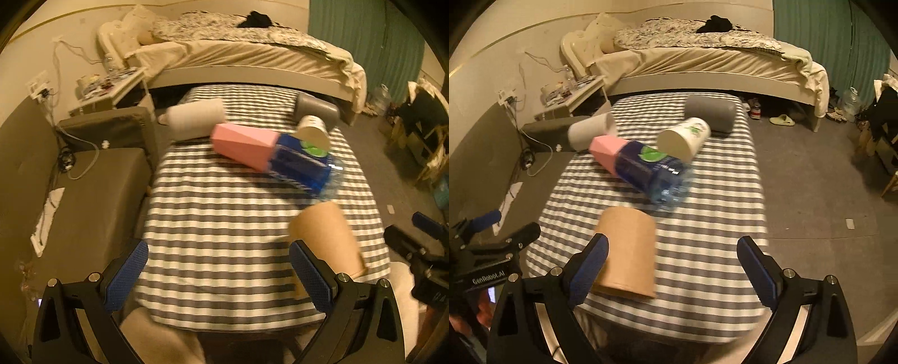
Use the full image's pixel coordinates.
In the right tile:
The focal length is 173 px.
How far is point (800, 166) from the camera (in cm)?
88.3
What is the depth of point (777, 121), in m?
1.152
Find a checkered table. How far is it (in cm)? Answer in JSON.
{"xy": [716, 252], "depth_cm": 20.2}
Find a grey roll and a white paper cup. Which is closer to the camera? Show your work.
Grey roll: pixel (710, 112), depth ≈ 30.1 cm
White paper cup: pixel (683, 138), depth ≈ 24.3 cm
Depths: 24.3 < 30.1
Closer to the camera: white paper cup
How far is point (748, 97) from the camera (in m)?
1.215
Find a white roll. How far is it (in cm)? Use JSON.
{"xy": [589, 132], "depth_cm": 31.4}
